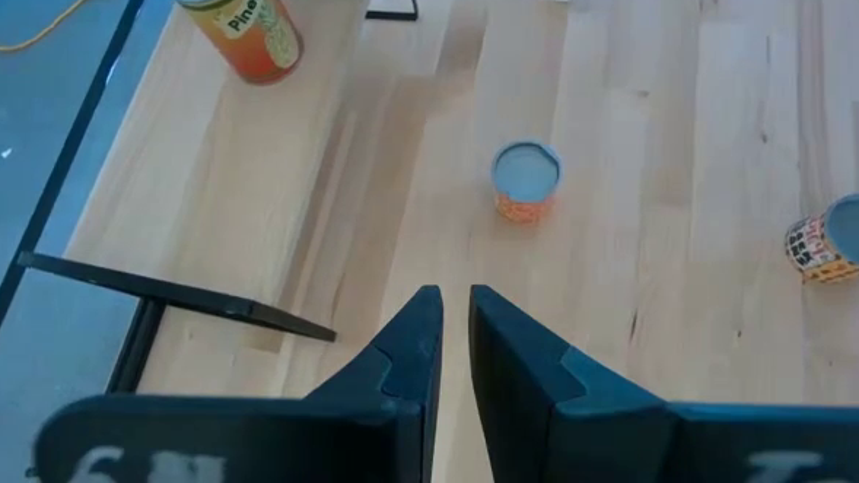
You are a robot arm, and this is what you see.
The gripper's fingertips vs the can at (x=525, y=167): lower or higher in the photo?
Lower.
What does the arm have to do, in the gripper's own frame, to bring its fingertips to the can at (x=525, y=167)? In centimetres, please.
right 10.1, down 4.7, forward 34.7
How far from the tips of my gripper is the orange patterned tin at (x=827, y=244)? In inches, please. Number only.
17.2
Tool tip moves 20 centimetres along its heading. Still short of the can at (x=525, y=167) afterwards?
Yes.
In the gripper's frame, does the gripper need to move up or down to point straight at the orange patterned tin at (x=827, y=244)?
down
